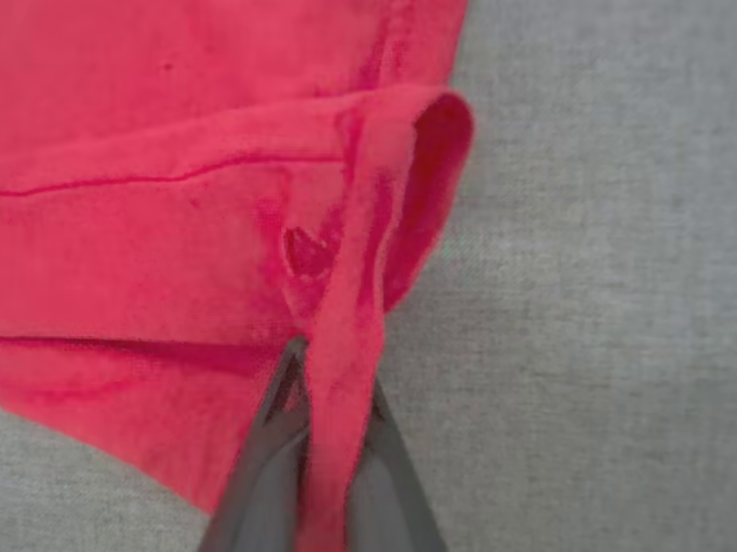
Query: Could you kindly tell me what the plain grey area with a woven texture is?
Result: It is a surface that looks covered in grey cloth, lying beneath the other things in view.
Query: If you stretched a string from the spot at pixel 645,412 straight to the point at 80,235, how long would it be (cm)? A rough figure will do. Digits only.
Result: 13
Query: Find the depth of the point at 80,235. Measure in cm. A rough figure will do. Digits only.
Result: 11
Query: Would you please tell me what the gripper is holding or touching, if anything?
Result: The gripper has a folded strip of the pinkish-red fabric between its fingers.
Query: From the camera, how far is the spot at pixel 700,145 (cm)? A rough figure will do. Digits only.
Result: 11
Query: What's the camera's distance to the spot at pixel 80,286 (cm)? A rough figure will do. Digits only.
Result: 11
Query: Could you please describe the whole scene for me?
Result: A pinkish-red piece of fabric, which looks like a garment, lies folded and rumpled on a grey, woven-looking surface. Two dark grey gripper fingers reach in from the bottom of the view, with a strip of the fabric between them.
